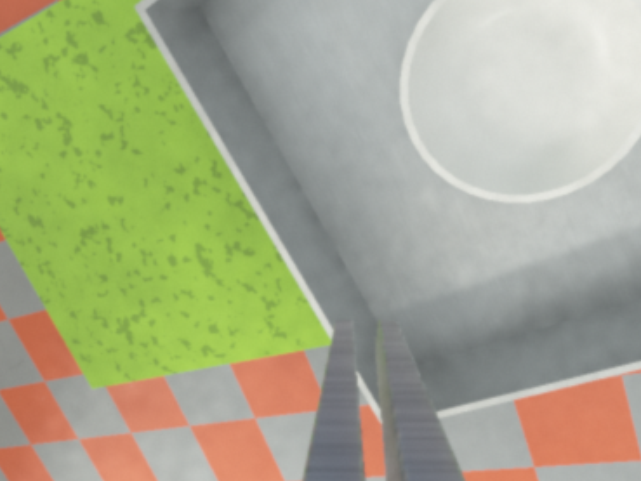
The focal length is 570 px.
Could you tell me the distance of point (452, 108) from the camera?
235 millimetres

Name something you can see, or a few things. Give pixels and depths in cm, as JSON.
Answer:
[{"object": "tray", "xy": [612, 252], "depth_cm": 24.4}, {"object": "bowl", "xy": [532, 75], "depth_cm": 22.3}]

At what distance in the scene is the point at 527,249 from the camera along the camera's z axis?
254mm

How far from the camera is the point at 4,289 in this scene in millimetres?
371

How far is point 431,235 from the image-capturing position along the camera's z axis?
10.40 inches

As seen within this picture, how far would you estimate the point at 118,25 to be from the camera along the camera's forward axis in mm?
273

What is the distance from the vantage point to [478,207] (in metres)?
0.253

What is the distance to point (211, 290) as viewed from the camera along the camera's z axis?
0.318 meters

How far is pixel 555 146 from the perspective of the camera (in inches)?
8.97
